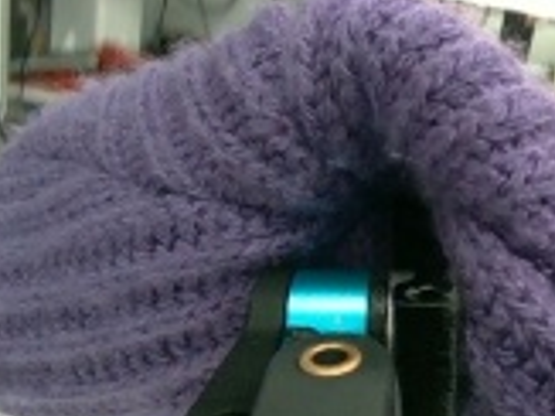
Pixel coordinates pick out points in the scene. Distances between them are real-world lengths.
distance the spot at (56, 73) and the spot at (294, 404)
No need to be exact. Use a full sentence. The real-world distance between the spot at (56, 73) and the spot at (294, 404) is approximately 3.1 m.
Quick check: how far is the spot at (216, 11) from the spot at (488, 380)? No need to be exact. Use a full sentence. Measured point to point, the spot at (216, 11) and the spot at (488, 380) are 3.7 m apart.
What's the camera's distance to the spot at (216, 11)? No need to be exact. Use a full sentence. Looking through the camera, the spot at (216, 11) is about 3.6 m away.
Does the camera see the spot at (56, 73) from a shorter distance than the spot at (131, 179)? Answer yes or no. no
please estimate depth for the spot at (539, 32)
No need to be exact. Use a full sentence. Measured from the camera, the spot at (539, 32) is 3.0 m away.
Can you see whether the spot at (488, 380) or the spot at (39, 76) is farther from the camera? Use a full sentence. Given the spot at (488, 380) and the spot at (39, 76), the farther one from the lens is the spot at (39, 76).
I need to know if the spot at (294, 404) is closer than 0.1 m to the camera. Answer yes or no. yes
